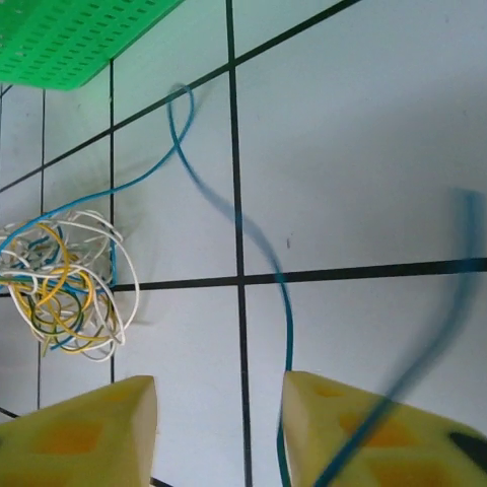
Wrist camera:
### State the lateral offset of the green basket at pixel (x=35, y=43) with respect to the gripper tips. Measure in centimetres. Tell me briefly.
Approximately 9.5cm left.

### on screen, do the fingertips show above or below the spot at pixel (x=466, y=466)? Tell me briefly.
The fingertips appear above the spot at pixel (x=466, y=466) in the image.

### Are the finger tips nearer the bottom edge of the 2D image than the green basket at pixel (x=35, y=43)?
Yes.

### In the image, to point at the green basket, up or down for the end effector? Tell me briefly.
Up, in the image.

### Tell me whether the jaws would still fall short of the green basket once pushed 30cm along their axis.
No.

